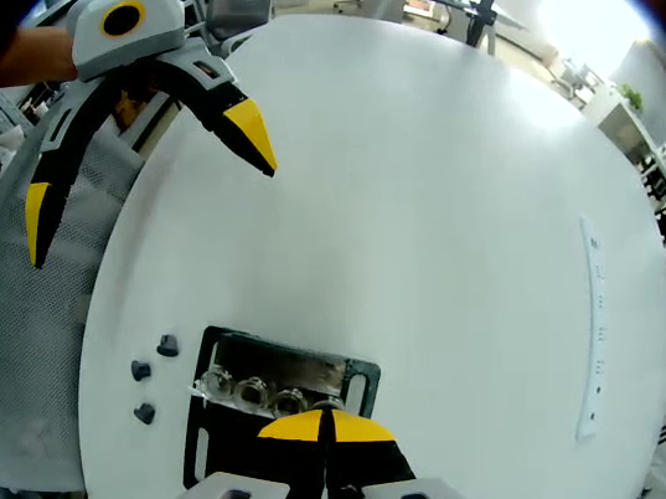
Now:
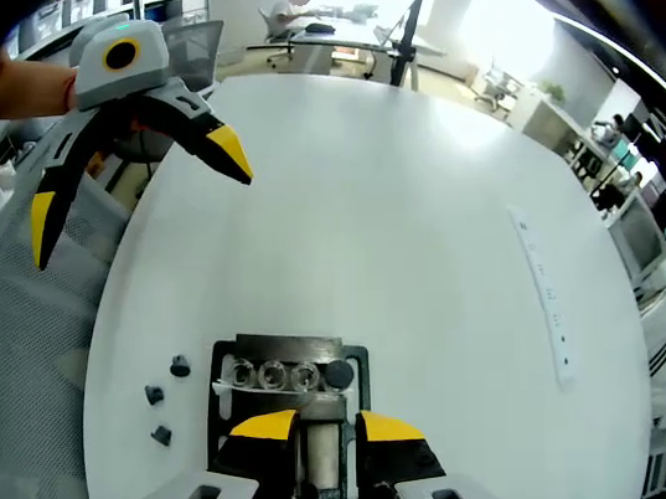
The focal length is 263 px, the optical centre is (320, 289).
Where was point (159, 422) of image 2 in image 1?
[144, 399]
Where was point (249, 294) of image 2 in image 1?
[255, 274]
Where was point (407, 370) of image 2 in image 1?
[421, 400]
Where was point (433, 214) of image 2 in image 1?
[499, 206]
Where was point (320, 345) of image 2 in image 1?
[318, 369]
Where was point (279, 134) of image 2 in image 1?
[327, 78]
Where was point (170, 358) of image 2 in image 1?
[159, 335]
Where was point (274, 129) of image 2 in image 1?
[322, 72]
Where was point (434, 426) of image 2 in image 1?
[431, 465]
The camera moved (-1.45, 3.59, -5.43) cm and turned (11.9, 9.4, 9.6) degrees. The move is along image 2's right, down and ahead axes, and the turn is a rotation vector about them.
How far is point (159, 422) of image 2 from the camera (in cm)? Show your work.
Match in image 1: (144, 399)
Lens distortion: too large to triangulate
Depth by eye ≈ 18.2 cm
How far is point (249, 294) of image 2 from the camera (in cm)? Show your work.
Match in image 1: (255, 274)
Lens distortion: small
With the camera's turn undone = (255, 274) rotated by (-11.9, -9.4, -9.6) degrees = (209, 345)
Shift in y = 345 - 294 = 51 px
Pixels from centre = 345 - 289 = 56 px
Depth = (focal length * move down - pixels from centre * move ahead) / shift = (263 * 3.59 - 56 * (-5.43)) / 51 = (944.17 - (-304.08)) / 51 = 1248.25 / 51 = 24.5 cm
